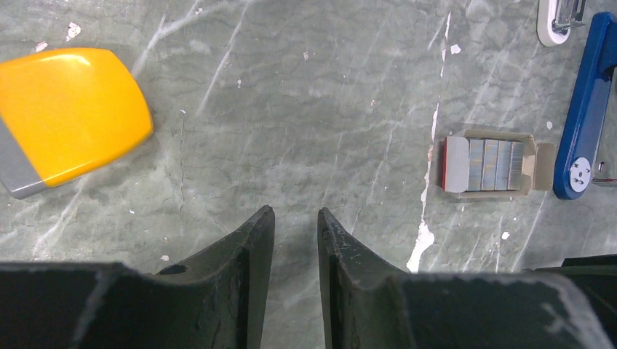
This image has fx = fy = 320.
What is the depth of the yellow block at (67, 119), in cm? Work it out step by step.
Actual size ≈ 4.4 cm
Edges: (50, 50), (82, 174)
Size in the image = √((82 − 50)² + (174 − 50)²) = 128 px
Distance from the camera = focal length × actual size ÷ size in the image = 320 × 4.4 ÷ 128 = 11.0 cm
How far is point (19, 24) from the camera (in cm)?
11.8
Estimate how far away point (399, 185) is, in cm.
19.3
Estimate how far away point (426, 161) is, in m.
0.200
